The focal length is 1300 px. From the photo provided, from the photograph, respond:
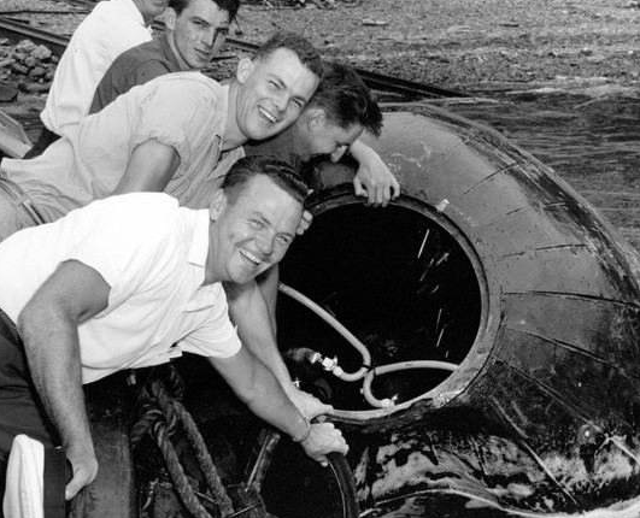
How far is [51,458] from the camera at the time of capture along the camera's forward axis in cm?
321

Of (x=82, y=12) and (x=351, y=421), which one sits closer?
(x=351, y=421)

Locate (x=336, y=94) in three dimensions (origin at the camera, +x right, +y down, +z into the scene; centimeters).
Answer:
(6, -55, 437)

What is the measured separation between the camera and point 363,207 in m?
5.04

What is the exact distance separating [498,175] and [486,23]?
13.6 metres

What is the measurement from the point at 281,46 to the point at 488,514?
176 centimetres

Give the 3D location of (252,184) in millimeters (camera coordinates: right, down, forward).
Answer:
(-180, -198, 3482)

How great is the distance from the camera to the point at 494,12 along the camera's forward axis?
1852cm

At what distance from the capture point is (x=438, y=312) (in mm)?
5439

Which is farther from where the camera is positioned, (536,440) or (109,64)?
(109,64)

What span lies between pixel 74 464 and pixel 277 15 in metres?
15.0

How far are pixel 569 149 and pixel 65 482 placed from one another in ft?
27.6

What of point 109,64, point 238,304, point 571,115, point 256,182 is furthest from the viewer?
point 571,115

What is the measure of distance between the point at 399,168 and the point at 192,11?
1043 mm

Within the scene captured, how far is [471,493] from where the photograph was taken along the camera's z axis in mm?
4504

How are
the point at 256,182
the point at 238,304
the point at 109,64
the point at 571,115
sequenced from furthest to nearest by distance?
the point at 571,115, the point at 109,64, the point at 238,304, the point at 256,182

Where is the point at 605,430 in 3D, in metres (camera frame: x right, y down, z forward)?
(0.94, 0.57, 4.27)

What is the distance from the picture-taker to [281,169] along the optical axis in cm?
352

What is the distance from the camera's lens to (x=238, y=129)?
4.16 meters

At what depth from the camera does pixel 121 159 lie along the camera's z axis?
393cm

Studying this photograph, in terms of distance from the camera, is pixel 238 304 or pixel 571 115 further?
pixel 571 115

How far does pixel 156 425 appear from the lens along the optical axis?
13.2 ft

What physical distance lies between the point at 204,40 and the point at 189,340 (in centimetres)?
165
